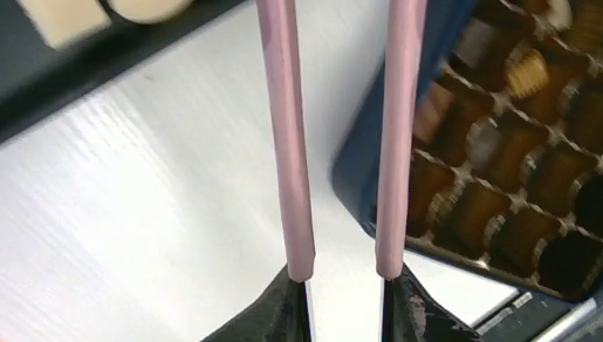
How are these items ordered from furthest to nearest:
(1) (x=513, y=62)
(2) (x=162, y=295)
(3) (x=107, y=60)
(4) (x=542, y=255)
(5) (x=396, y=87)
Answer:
(4) (x=542, y=255) > (2) (x=162, y=295) > (1) (x=513, y=62) > (3) (x=107, y=60) > (5) (x=396, y=87)

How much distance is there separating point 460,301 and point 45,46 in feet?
0.98

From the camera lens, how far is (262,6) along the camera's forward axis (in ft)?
0.30

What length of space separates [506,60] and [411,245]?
110 mm

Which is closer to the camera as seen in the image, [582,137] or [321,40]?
[321,40]

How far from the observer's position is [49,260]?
0.28m

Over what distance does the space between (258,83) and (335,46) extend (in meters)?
0.05

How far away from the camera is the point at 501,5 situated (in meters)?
0.25

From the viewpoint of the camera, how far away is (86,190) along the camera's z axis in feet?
0.89

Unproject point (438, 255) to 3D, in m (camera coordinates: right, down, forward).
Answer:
(0.076, 0.047, 0.272)

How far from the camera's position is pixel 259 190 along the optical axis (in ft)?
0.96

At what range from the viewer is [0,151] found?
25.8 centimetres

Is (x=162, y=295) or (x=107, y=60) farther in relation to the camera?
(x=162, y=295)

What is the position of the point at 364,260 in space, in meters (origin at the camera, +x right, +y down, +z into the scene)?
(0.042, 0.058, 0.324)

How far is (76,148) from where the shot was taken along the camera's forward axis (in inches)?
10.42

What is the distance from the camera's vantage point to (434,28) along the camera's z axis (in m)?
0.24

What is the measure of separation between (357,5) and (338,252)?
0.482 ft

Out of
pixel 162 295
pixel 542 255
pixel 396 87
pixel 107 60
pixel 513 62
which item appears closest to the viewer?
pixel 396 87

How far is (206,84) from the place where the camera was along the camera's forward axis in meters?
0.27

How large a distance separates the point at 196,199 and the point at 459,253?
151 mm

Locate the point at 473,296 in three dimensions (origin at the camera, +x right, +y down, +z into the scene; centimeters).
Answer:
(12.6, 9.2, 35.6)

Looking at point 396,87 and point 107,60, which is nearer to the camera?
point 396,87

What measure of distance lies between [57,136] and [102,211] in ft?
0.14
